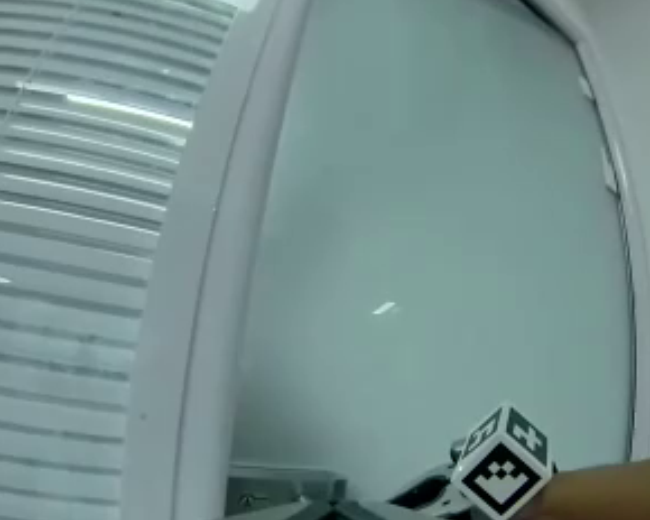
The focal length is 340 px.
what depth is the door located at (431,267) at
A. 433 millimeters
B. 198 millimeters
A
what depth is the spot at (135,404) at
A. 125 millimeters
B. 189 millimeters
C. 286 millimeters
B
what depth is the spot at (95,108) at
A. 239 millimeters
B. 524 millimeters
A
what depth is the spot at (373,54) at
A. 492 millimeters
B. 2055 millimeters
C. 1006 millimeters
A
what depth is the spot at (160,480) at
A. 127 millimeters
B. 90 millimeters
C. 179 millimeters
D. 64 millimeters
C
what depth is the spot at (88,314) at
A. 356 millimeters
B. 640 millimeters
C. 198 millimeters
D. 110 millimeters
C
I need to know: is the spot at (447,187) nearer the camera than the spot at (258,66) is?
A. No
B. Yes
A
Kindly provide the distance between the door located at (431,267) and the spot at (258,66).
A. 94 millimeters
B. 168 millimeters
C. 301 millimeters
C
